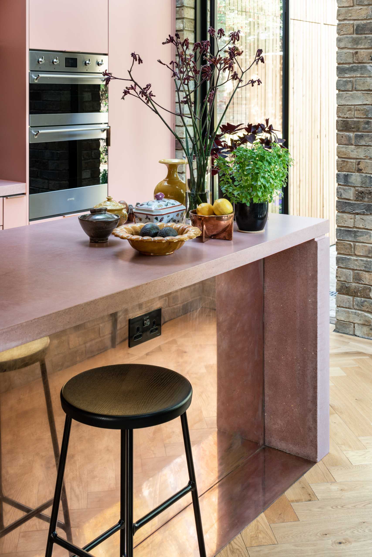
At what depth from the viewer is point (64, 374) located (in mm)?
1725

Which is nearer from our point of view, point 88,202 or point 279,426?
point 279,426

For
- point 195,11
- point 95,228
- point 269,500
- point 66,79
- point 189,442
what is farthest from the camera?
point 195,11

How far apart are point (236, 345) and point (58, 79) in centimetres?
244

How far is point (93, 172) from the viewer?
14.2 feet

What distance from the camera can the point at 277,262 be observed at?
8.28 ft

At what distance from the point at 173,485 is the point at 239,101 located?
3483 mm

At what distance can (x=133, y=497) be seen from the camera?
1.80 metres

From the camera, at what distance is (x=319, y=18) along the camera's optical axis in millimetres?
5453

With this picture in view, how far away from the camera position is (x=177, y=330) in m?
2.11

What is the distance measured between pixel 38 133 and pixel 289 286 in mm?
2181

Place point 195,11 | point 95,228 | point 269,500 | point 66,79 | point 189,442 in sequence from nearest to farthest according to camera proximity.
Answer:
point 189,442 < point 95,228 < point 269,500 < point 66,79 < point 195,11

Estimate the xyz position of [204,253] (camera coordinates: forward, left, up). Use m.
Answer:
(1.88, -0.06, 0.08)

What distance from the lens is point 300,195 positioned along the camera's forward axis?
550cm

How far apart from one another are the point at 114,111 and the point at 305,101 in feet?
6.57

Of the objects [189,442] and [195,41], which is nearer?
[189,442]

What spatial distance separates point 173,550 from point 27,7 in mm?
3231

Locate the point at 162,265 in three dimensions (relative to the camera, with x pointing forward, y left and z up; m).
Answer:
(1.74, 0.07, 0.04)

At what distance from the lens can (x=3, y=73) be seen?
153 inches

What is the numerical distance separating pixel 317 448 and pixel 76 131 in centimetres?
273

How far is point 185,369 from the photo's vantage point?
217cm

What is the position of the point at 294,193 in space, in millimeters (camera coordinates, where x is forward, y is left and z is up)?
(5375, -994, 776)

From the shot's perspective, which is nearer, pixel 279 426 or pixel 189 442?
pixel 189 442
